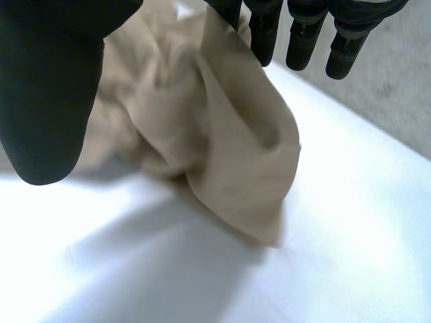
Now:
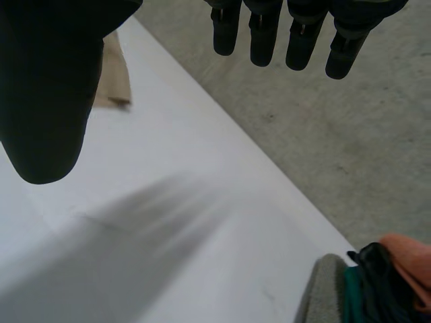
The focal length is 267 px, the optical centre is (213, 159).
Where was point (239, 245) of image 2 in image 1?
[418, 250]
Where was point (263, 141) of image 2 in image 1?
[383, 119]
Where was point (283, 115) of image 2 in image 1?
[407, 83]
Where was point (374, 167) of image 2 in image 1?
out of view
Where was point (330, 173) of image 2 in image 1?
out of view
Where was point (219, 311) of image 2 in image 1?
out of view
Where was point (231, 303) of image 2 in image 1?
out of view
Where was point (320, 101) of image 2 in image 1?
out of view
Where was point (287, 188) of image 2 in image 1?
[430, 169]
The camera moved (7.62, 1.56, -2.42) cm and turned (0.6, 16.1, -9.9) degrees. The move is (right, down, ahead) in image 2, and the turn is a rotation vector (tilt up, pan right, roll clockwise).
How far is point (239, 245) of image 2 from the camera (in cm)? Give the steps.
Match in image 1: (418, 250)
Lens distortion: small
Without the rotation = (418, 250) rotated by (-0.6, -16.1, 9.9) degrees = (303, 263)
Parallax in x = 303 - 239 = 64 px
Pixels from centre = 303 - 213 = 90 px
Depth = (focal length * move right - pixels from centre * move ahead) / parallax = (267 * 7.62 - 90 * (-2.42)) / 64 = (2034.54 - (-217.8)) / 64 = 2252.34 / 64 = 35.2 cm
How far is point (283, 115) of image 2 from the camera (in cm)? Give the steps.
Match in image 1: (407, 83)
Lens distortion: small
Without the rotation = (407, 83) rotated by (-0.6, -16.1, 9.9) degrees = (318, 120)
Parallax in x = 318 - 283 = 35 px
Pixels from centre = 318 - 213 = 105 px
Depth = (focal length * move right - pixels from centre * move ahead) / parallax = (267 * 7.62 - 105 * (-2.42)) / 35 = (2034.54 - (-254.1)) / 35 = 2288.64 / 35 = 65.4 cm
